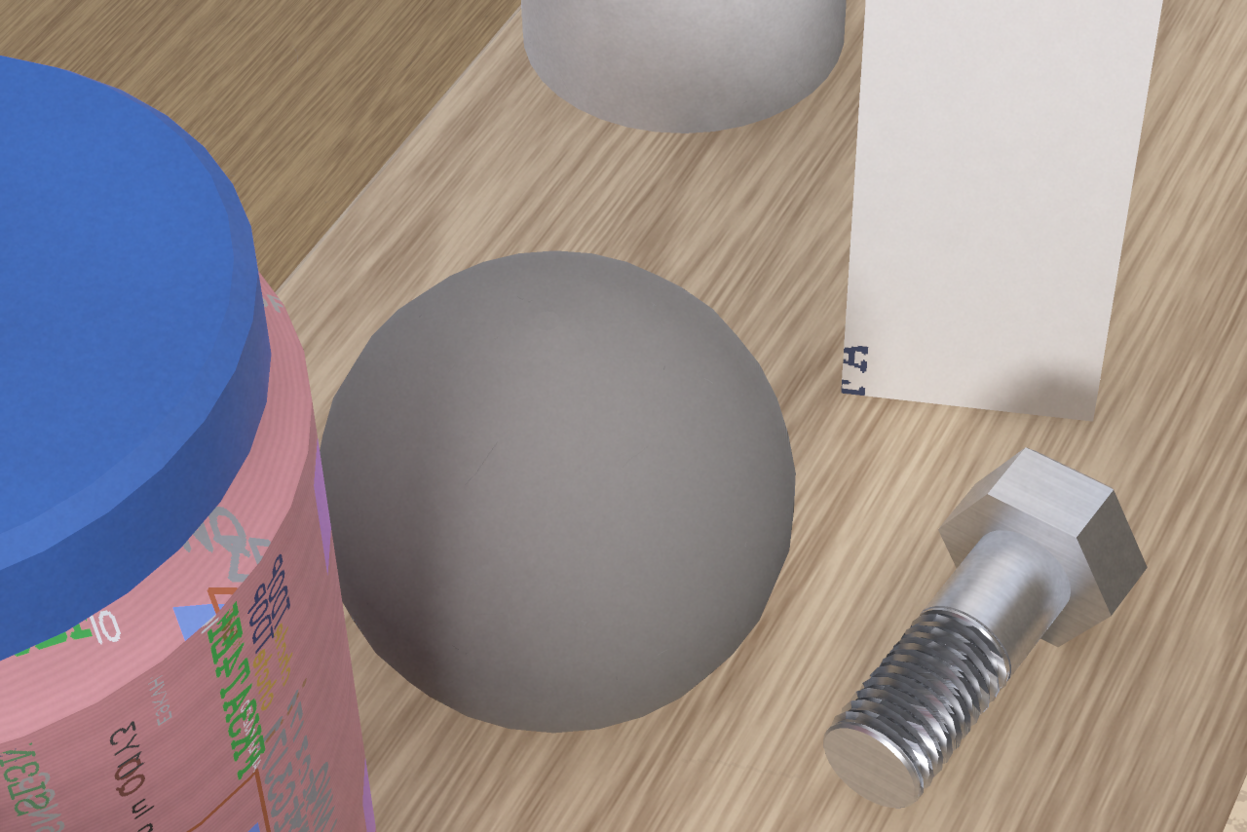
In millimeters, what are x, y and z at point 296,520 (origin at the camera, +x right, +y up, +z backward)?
(-32, -10, -255)

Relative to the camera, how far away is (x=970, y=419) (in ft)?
1.381

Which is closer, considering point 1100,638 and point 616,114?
point 1100,638

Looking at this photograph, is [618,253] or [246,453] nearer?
[246,453]

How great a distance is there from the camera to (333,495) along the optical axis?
0.351 metres

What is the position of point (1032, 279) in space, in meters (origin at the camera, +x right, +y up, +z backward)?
(0.062, 0.021, -0.399)

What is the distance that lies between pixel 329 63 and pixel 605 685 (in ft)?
4.366

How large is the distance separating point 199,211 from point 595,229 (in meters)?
0.205

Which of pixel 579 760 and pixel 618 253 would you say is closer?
pixel 579 760

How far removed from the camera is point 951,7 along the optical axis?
36.5 centimetres

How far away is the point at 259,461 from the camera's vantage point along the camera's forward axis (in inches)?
9.90

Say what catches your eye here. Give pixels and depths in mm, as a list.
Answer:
- ball (556, 491): 334 mm

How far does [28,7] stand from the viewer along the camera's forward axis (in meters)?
1.684

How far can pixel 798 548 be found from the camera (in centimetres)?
40.3

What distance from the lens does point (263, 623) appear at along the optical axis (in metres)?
0.252

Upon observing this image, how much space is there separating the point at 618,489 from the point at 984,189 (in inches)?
3.42

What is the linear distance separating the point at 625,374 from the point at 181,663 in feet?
0.358

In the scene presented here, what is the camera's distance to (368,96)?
63.66 inches
